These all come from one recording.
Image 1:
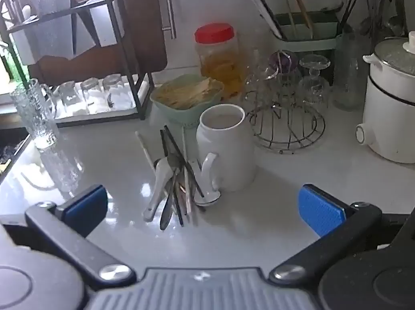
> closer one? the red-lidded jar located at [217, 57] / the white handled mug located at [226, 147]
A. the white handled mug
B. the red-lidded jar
A
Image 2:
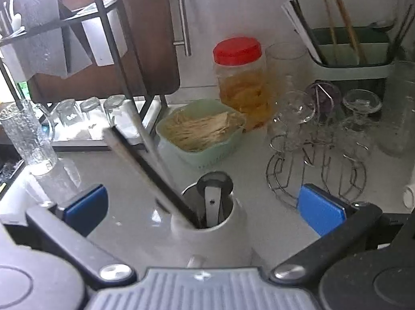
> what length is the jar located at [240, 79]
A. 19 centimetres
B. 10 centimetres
A
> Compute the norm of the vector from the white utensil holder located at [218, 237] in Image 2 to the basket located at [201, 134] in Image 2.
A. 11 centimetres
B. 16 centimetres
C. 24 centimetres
C
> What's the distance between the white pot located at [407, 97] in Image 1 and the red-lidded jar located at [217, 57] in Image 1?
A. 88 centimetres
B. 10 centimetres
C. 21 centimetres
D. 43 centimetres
D
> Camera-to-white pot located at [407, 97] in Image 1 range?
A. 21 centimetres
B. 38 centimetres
B
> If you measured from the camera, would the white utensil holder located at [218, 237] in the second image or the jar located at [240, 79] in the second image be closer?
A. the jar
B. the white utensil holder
B
